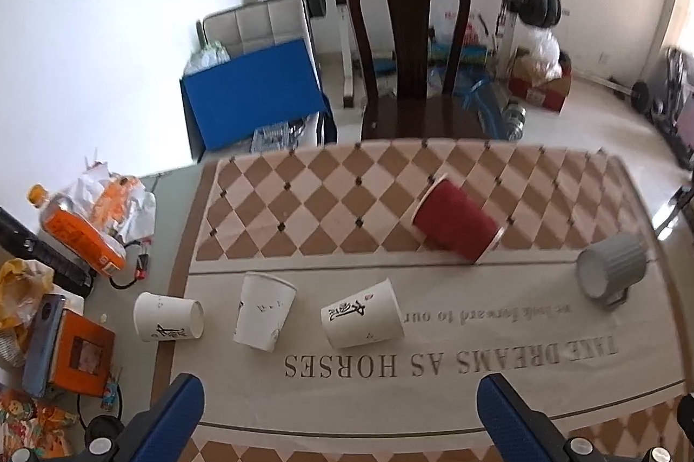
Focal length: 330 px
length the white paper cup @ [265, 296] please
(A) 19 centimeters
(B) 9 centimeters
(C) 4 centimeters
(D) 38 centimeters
B

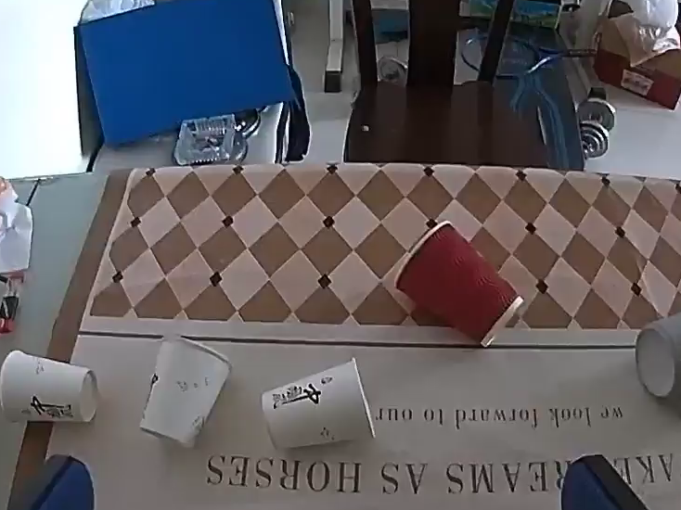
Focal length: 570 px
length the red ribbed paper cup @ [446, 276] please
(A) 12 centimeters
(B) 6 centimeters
A

